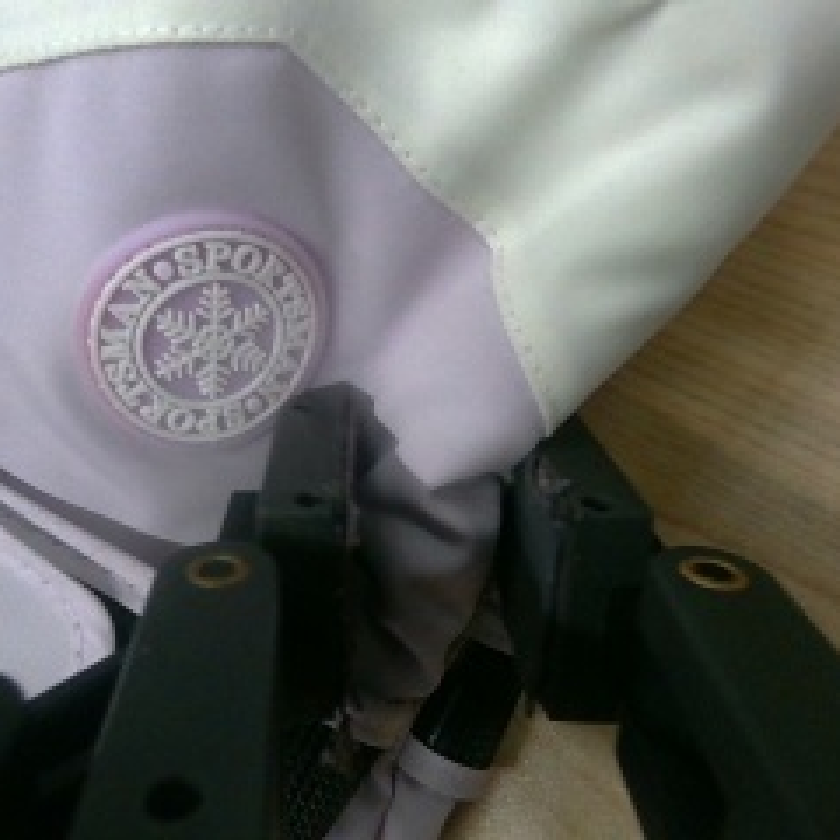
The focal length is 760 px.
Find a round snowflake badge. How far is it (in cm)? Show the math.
Pixel: (204, 334)
Endpoints: (93, 357), (319, 312)
Apparent span = √((319 - 93)² + (357 - 312)²) = 230 px
Physical span ≈ 2.7 cm
Depth = focal length × physical span / apparent span = 760 × 2.7 / 230 = 8.9 cm
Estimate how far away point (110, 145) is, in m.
0.080
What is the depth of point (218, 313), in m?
0.087
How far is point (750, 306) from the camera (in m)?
0.115
